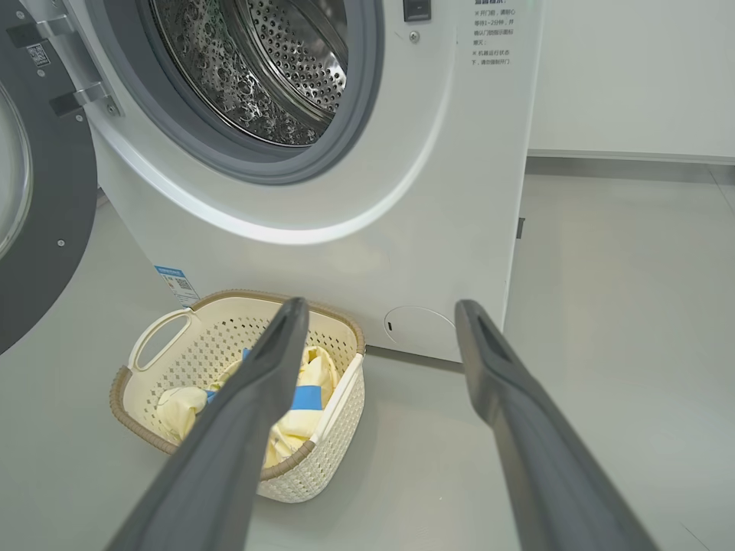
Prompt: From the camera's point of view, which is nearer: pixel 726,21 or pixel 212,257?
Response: pixel 212,257

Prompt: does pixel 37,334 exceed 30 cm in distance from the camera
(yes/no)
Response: yes

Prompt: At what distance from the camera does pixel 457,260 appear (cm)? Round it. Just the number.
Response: 41

